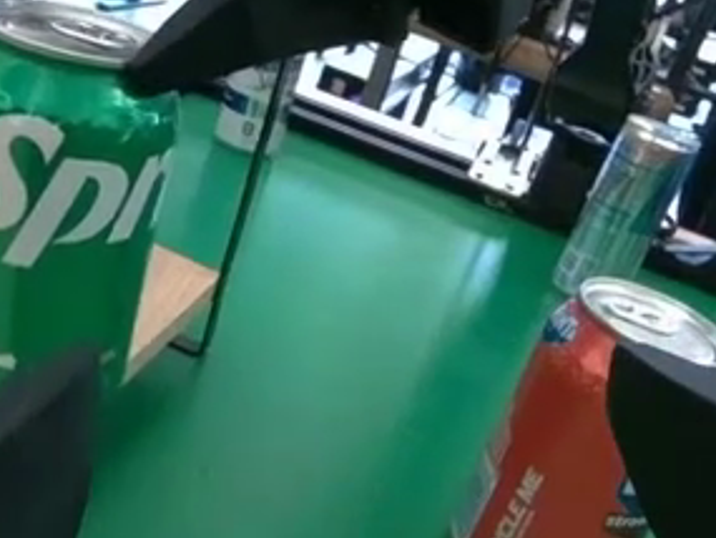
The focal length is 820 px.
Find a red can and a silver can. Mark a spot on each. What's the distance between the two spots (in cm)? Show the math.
Red can: pixel (551, 529), depth ≈ 29.9 cm
Silver can: pixel (639, 177), depth ≈ 58.0 cm
Difference in the image plane ≈ 21.7 cm
Depth difference = 58.0 - 29.9 = 28.1 cm
Total distance = √(difference in the image plane² + depth difference²) = √(21.7² + 28.1²) = 35.5 cm
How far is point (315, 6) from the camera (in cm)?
22.8
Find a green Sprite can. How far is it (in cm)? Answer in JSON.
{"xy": [54, 142], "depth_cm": 22.5}
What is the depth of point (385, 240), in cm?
62.1
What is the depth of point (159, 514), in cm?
32.2
